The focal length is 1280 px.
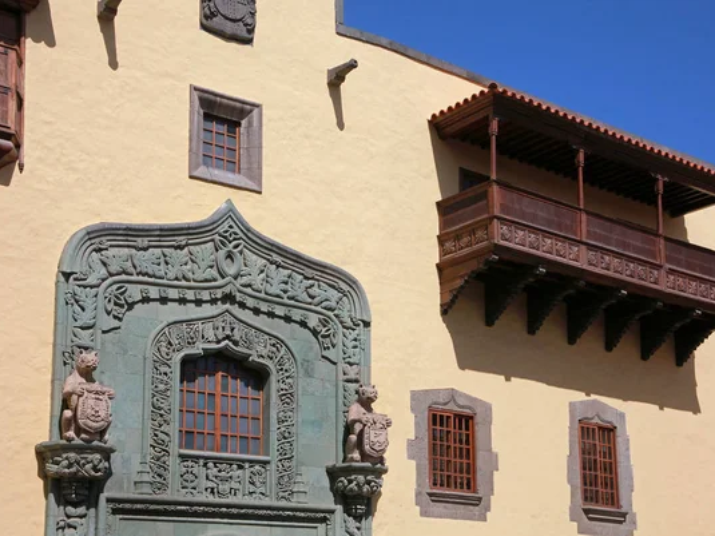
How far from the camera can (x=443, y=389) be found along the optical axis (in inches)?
746

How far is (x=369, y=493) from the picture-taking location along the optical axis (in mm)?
17327

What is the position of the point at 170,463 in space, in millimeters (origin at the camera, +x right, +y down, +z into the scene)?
(-2319, 2419, 15951)

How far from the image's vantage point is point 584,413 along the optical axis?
68.1 feet

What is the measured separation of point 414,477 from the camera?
18257mm

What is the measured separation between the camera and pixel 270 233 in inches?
696

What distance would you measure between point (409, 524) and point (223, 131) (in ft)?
19.9

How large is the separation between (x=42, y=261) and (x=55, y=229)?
0.46 meters

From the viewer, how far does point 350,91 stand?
1925 centimetres

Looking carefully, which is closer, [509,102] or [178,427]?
[178,427]

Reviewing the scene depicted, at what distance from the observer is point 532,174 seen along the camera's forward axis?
841 inches

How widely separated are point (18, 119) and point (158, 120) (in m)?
2.06

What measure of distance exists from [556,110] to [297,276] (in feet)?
17.0

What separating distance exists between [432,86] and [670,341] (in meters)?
6.54

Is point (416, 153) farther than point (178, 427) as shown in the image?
Yes

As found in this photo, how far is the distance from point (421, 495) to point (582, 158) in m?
5.93

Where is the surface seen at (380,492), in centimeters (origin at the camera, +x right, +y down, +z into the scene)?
(31, 311, 1779)

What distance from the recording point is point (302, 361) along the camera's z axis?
690 inches

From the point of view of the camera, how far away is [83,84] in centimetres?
1639

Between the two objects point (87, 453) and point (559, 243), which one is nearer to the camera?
point (87, 453)

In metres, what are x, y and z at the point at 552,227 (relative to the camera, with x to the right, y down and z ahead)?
(3.00, -0.62, 19.68)
